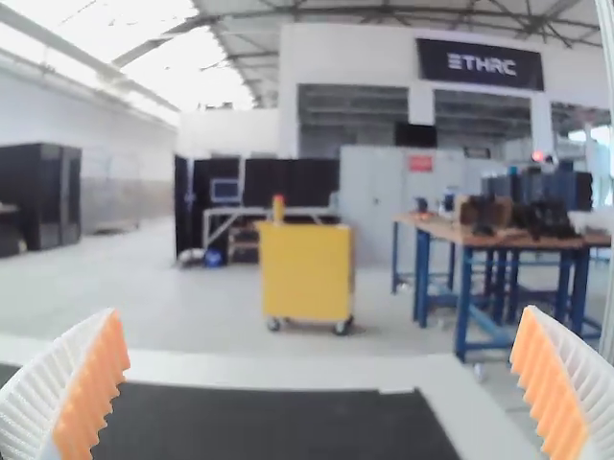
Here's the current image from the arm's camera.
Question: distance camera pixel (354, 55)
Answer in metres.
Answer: 6.601 metres.

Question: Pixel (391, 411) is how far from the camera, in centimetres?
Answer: 85.2 centimetres.

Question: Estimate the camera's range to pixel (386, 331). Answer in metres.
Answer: 4.172 metres.

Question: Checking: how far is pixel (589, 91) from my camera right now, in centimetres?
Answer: 629.1 centimetres.

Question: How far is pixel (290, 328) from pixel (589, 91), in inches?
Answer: 213.5 inches.

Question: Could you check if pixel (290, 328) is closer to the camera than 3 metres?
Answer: No.

